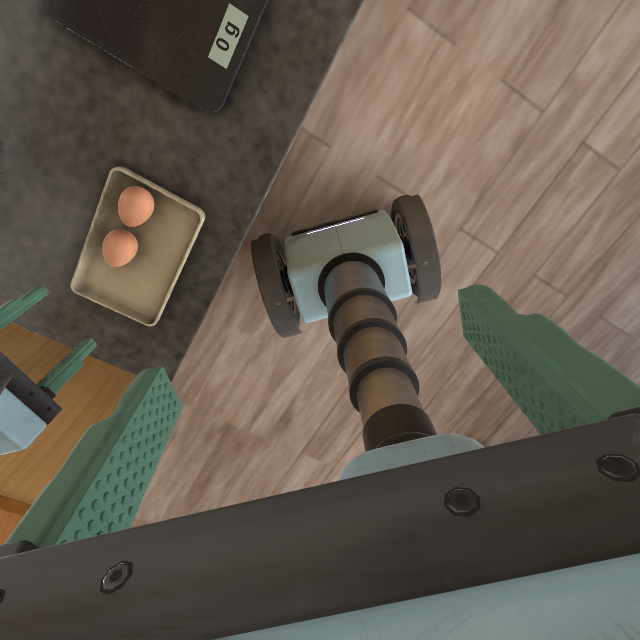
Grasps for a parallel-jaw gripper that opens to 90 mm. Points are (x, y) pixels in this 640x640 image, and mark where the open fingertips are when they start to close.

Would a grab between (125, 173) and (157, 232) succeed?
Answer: Yes

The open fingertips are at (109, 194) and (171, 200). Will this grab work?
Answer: Yes

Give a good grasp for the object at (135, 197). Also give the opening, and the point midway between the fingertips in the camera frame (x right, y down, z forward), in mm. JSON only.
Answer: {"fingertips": [[117, 199], [163, 210]], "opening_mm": 62, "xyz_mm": [-244, -156, 552]}

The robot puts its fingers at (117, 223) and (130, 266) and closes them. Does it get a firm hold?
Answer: Yes

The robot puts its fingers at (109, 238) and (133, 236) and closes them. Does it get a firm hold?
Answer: No

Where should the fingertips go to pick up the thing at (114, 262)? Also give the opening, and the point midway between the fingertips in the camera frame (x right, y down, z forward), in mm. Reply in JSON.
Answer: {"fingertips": [[107, 224], [139, 264]], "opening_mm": 66, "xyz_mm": [-277, -106, 573]}

